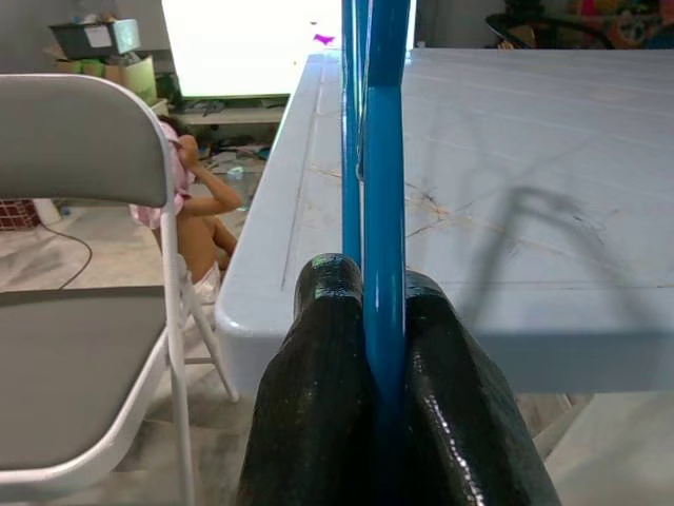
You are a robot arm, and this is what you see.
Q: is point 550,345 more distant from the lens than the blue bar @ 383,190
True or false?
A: True.
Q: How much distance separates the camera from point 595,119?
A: ~41.3 centimeters.
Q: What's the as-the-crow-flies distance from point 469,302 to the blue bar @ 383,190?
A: ~14.4 centimeters.
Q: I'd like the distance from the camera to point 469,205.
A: ~27.5 centimeters.
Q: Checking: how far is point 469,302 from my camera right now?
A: ~20.2 centimeters.
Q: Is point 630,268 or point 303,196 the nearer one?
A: Point 630,268.
